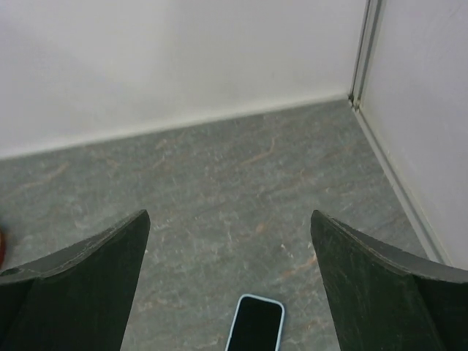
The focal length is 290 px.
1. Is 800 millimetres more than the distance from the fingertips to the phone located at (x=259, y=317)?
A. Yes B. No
A. Yes
